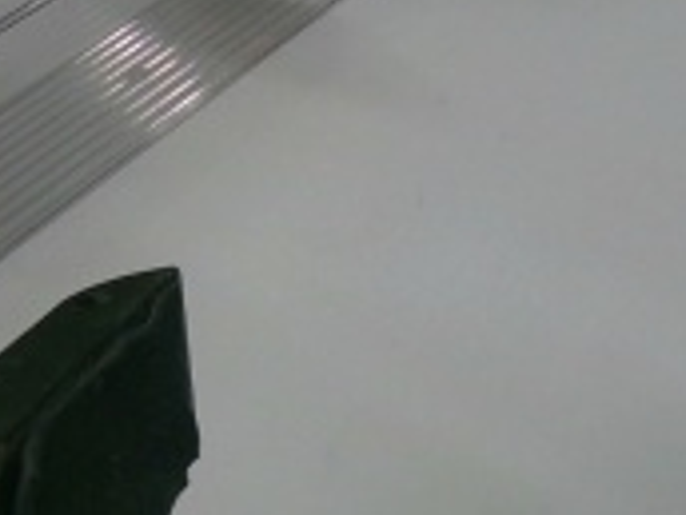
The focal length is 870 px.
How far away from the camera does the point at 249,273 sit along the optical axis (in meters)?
0.298

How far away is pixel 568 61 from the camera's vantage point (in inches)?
13.03

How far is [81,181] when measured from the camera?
36.0 cm

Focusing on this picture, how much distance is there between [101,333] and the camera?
0.079 meters

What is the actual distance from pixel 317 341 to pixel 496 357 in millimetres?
57

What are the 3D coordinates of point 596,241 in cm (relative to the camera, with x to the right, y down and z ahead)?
(8.0, -0.5, 26.5)

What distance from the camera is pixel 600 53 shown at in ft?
1.076

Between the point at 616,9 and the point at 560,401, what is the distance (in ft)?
0.626

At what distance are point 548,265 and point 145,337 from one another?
0.198 metres

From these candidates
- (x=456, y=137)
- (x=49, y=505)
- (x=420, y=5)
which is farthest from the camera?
(x=420, y=5)

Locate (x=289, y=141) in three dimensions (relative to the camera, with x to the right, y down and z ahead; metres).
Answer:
(-0.019, -0.045, 0.344)

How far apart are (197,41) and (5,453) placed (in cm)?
36.8

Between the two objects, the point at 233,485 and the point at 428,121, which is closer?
the point at 233,485

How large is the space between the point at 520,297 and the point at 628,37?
137 millimetres

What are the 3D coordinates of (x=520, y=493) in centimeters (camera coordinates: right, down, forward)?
(4.5, 6.0, 21.5)

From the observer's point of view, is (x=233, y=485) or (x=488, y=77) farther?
(x=488, y=77)

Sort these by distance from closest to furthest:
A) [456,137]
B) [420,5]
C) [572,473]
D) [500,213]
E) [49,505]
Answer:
[49,505] < [572,473] < [500,213] < [456,137] < [420,5]

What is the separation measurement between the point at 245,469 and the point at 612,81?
0.191 m

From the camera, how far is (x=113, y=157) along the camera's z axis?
36.4 cm

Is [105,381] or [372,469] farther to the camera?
[372,469]

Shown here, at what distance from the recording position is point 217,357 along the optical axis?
0.277 meters

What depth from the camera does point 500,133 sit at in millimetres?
312

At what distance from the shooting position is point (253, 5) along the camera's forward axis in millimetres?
421
